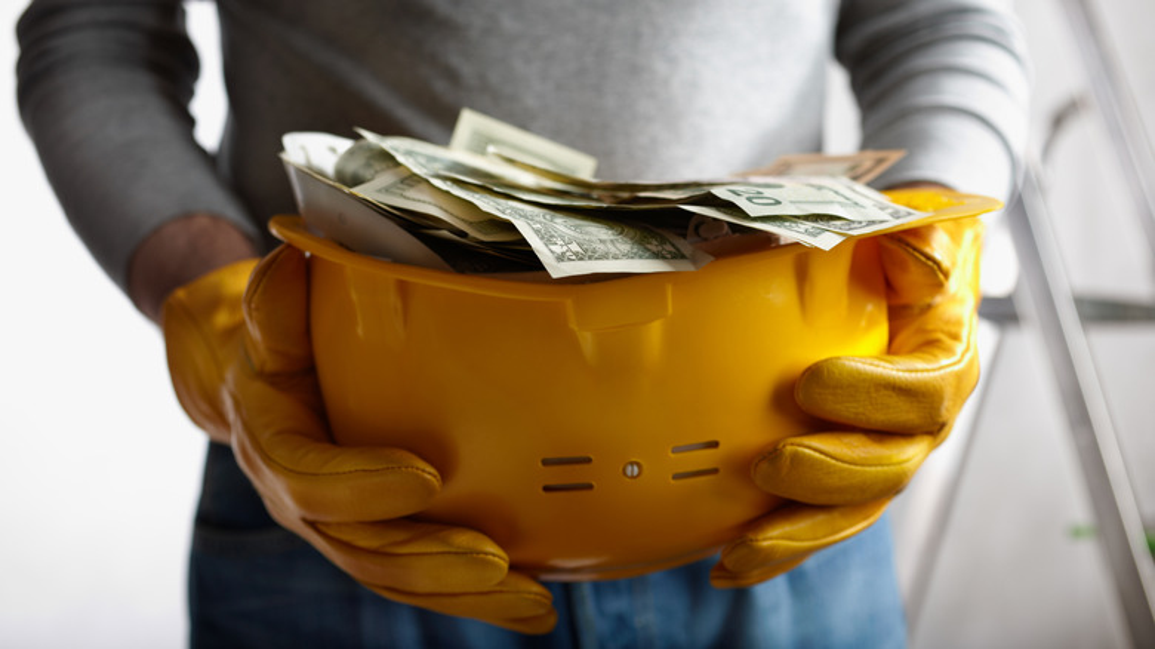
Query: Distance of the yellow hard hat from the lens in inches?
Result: 18.4 in
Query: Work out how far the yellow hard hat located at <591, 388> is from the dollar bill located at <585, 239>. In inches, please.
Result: 2.3 in
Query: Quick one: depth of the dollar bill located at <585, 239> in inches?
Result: 17.5 in
